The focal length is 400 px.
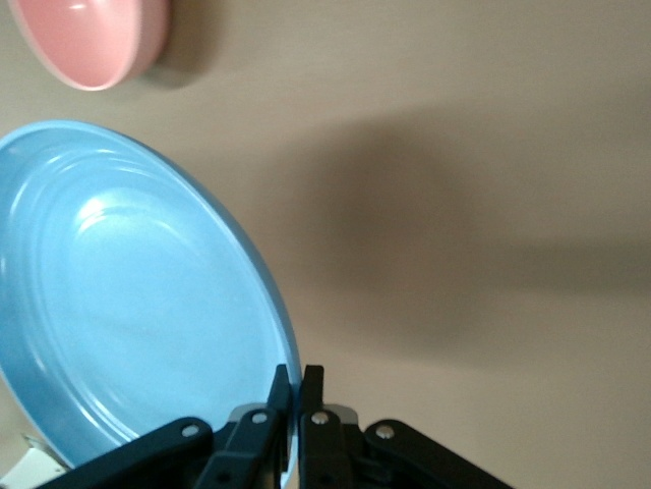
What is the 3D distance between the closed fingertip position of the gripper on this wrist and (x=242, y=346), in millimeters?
31

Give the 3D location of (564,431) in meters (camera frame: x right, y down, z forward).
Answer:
(0.195, 0.153, 0.322)

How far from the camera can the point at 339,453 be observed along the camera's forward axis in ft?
0.316

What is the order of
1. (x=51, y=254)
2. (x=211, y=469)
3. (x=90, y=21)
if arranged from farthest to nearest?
(x=90, y=21)
(x=51, y=254)
(x=211, y=469)

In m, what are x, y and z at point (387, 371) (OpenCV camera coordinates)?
(0.057, 0.120, 0.378)

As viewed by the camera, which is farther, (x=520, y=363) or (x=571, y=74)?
(x=520, y=363)

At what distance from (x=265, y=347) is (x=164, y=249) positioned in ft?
0.194

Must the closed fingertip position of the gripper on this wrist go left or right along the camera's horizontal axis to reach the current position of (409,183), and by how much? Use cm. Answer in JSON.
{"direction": "right", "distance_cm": 7.1}

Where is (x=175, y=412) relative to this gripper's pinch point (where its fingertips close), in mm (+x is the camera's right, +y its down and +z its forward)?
(-66, 23, 32)

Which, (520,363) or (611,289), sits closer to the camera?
(611,289)

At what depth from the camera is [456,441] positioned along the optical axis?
37.7 cm

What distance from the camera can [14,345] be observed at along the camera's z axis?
0.696 feet

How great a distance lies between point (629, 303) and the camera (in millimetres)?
261

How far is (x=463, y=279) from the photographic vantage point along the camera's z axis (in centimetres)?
30.5

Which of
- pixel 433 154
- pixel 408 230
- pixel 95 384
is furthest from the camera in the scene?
pixel 408 230

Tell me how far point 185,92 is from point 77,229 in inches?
8.24

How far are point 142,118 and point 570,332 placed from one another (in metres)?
0.410

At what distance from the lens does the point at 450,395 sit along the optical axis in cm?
35.7

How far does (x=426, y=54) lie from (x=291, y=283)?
0.228 m

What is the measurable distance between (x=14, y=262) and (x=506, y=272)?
0.993 feet

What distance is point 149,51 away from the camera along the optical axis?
31.7 centimetres

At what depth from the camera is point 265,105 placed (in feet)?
1.037

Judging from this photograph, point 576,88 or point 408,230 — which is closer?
point 576,88

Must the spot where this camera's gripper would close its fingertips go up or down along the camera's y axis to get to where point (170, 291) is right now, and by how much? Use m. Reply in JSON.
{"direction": "up", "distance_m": 0.040}

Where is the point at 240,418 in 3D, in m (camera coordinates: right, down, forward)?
(-0.026, 0.052, 0.119)

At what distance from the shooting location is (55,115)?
426 millimetres

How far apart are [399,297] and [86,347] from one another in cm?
23.0
